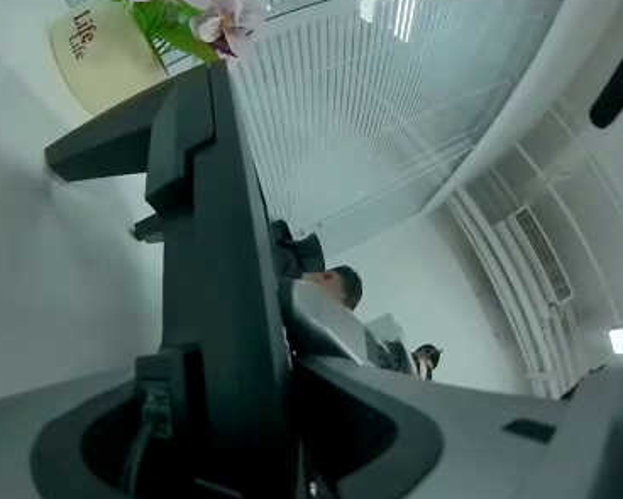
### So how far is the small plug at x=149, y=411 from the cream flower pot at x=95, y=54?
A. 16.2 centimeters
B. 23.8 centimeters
B

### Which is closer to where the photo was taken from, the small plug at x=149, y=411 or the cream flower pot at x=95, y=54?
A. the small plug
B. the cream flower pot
A

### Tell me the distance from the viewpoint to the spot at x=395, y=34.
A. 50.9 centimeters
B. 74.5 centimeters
A

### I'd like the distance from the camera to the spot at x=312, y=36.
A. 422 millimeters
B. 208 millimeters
A

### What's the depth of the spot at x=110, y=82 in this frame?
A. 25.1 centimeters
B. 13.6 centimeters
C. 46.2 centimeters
B

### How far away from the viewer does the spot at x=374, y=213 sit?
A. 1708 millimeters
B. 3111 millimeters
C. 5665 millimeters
A

